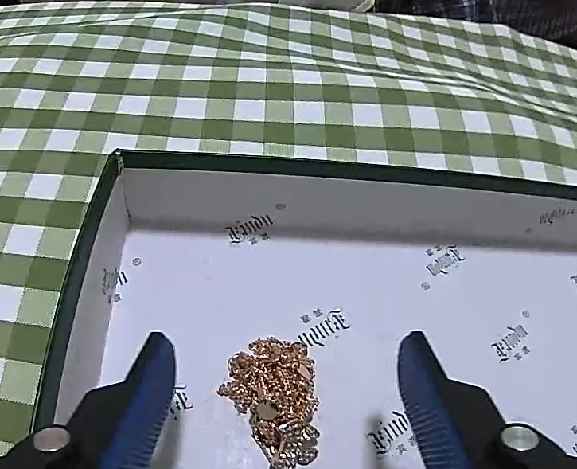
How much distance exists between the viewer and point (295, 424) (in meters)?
0.141

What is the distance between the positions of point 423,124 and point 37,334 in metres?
0.193

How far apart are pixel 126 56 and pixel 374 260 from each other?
0.178 meters

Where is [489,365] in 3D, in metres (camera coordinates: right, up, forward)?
(0.071, -0.047, 0.160)

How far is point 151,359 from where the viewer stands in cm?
10.7

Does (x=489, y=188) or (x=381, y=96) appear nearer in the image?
(x=489, y=188)

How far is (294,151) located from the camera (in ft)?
0.717

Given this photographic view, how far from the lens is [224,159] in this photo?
0.163 metres

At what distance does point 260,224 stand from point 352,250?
0.117 feet

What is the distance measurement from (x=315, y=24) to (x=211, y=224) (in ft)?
0.650

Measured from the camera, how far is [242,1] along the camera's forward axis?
38.8 cm

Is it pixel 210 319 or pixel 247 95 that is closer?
pixel 210 319

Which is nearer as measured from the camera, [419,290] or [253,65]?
[419,290]

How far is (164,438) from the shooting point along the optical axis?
133 mm

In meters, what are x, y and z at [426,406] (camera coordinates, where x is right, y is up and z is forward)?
(0.029, -0.036, 0.096)

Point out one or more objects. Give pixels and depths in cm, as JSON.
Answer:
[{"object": "shallow white-lined box", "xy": [447, 186], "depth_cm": 17.2}]

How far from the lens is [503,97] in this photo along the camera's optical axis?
0.254 metres

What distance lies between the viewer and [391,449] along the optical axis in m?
0.139
